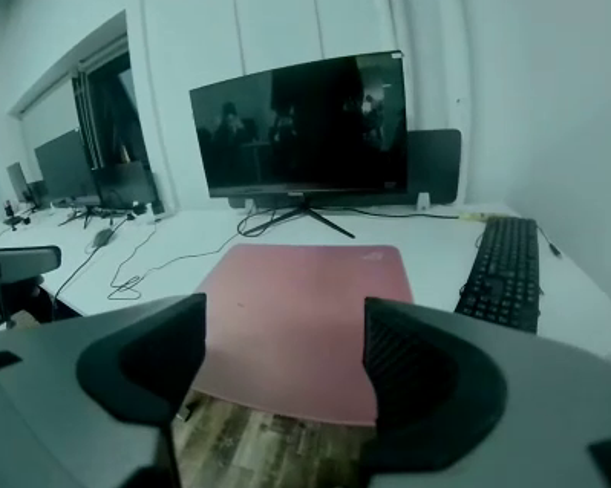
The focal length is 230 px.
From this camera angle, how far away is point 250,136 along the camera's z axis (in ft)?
1.979

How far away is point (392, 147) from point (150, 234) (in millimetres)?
867

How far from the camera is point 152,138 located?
0.870 m

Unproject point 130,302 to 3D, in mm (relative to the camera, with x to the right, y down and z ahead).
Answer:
(-400, 156, 467)

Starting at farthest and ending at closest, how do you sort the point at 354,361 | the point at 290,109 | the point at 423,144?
the point at 423,144
the point at 290,109
the point at 354,361

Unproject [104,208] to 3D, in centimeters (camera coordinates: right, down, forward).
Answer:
(-115.6, -14.7, 105.7)

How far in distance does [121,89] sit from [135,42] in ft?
1.799

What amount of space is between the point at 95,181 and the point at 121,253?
460mm

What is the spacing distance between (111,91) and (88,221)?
2.986 ft

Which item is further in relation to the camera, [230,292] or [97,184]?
[97,184]

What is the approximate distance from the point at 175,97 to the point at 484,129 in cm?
123.4

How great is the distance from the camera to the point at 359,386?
0.310m

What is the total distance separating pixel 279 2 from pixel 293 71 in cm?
41.0

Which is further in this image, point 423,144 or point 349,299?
point 423,144

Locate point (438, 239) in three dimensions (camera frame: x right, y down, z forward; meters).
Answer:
(0.349, -0.001, 0.579)

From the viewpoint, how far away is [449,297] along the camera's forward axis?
415mm

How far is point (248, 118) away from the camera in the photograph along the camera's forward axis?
57.4 cm

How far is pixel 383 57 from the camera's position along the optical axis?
1.404 feet

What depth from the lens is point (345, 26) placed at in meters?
0.559

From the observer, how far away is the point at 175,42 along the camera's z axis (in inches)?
25.18

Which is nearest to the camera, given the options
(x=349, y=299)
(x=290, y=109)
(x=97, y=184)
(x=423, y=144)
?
(x=349, y=299)

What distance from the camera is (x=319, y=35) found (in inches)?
23.19

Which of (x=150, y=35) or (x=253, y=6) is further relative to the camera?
(x=150, y=35)
